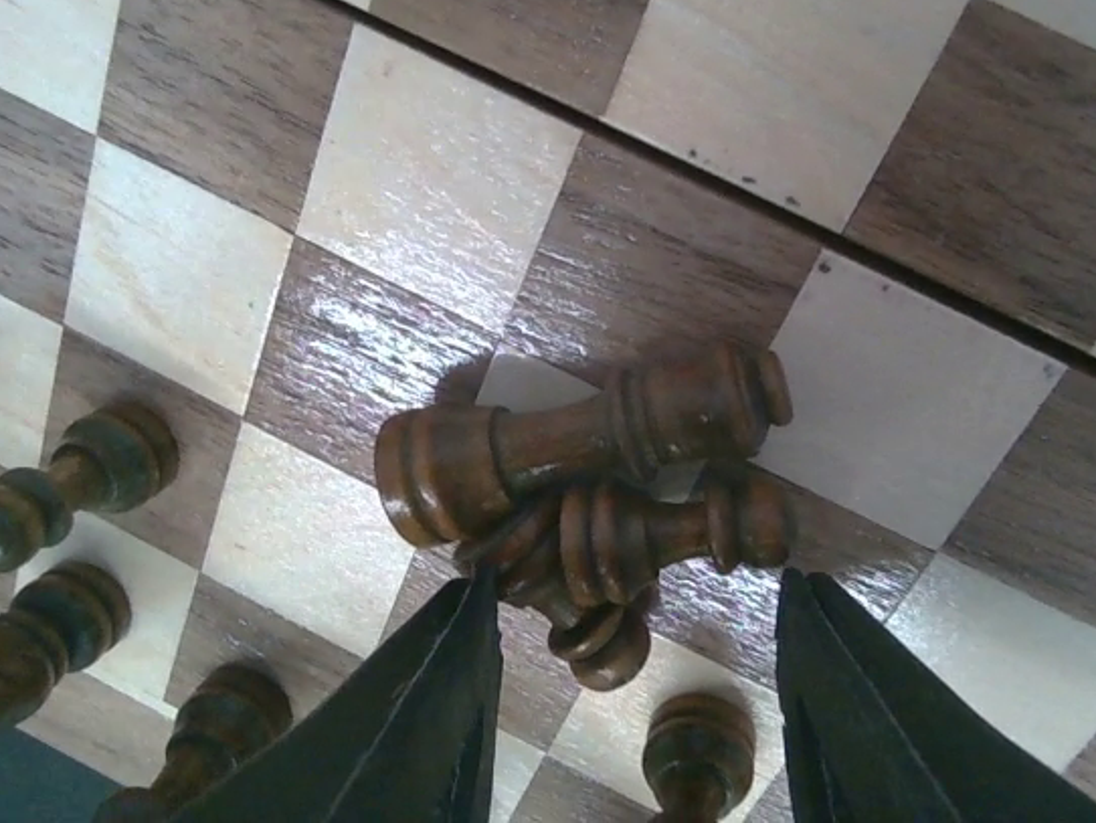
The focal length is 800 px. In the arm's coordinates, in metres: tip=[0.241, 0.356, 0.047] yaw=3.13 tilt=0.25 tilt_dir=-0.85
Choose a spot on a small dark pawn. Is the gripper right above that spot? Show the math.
Small dark pawn: at (67, 615)
Going straight down, the gripper lands at: (639, 606)
Gap right in the picture ~ -0.090 m
Gap up in the picture ~ -0.014 m
Picture right, in the arm's axes = (cos(yaw), sin(yaw)) = (cos(3.13), sin(3.13)) = (-1.000, 0.012)
Picture up, in the arm's axes = (-sin(yaw), cos(yaw)) = (-0.012, -1.000)
Move = gap right * picture right + gap up * picture up = -0.090 * (-1.000, 0.012) + (-0.014) * (-0.012, -1.000) = (0.090, 0.013) m
Target = tip + move = (0.241, 0.356) + (0.090, 0.013) = (0.331, 0.369) m
Length of the move = sqrt(0.090**2 + 0.013**2) = 0.091 m
Lined up (within 0.02 m)? 0.091 >= 0.02, so no
